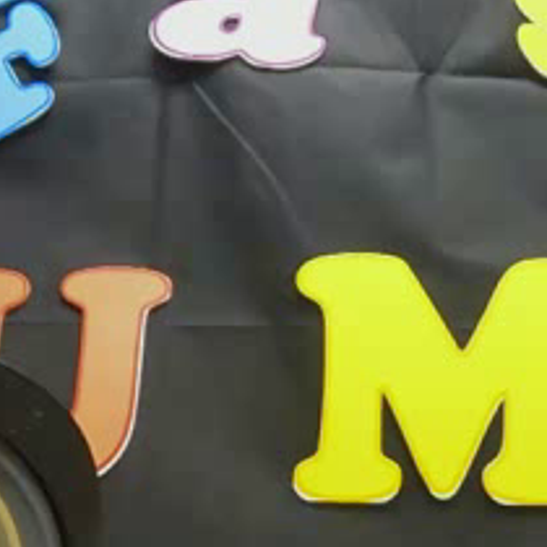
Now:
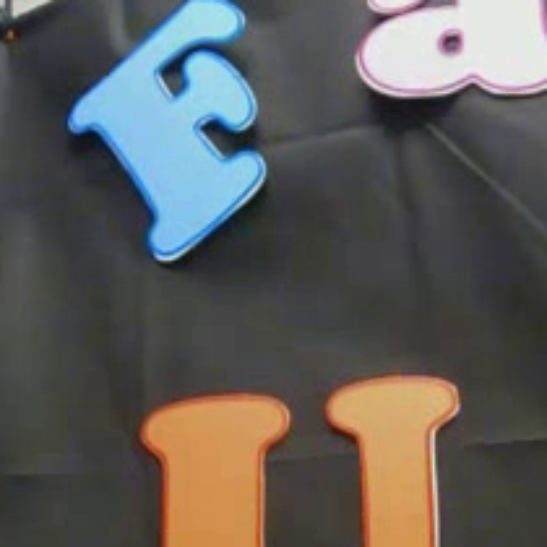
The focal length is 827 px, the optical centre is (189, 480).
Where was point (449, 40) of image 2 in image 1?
[229, 21]
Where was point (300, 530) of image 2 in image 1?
[23, 377]
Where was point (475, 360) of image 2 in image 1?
[192, 262]
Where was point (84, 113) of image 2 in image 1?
out of view
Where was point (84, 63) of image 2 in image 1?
out of view
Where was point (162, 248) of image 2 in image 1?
out of view
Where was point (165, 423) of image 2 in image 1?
out of view
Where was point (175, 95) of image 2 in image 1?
out of view
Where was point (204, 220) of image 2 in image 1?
out of view
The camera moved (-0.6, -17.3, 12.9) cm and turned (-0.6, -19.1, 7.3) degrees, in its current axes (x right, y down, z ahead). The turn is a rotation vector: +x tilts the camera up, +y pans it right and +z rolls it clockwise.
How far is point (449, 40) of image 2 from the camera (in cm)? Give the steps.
Same point in image 1: (229, 21)
Lens distortion: too large to triangulate
Depth ≈ 70.3 cm
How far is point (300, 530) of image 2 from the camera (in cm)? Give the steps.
Same point in image 1: (23, 377)
Lens distortion: too large to triangulate
Depth ≈ 74.3 cm
